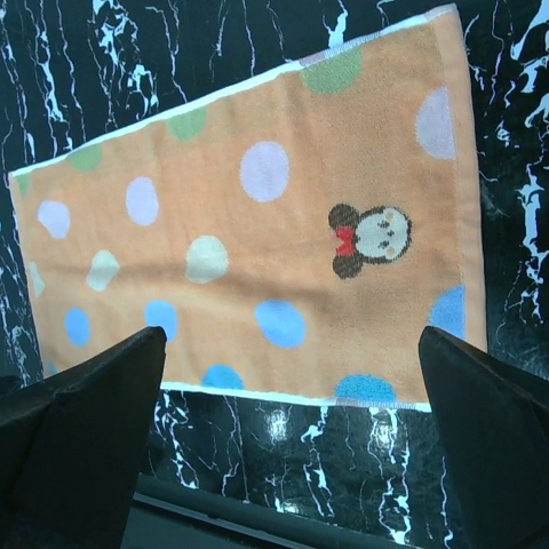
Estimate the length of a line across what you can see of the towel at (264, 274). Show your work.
Real size: about 24.0 cm
Edges: (232, 87), (286, 394)
Size in pixels = sqrt((286 - 232)^2 + (394 - 87)^2) = 312 px
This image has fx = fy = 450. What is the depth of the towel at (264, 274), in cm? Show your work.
Depth = focal length * real size / size in pixels = 450 * 24.0 / 312 = 34.6 cm
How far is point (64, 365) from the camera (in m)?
0.509
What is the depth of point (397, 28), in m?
0.269
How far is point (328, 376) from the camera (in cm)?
32.7
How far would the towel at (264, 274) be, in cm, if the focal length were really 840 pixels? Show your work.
Depth = focal length * real size / size in pixels = 840 * 24.0 / 312 = 64.6 cm
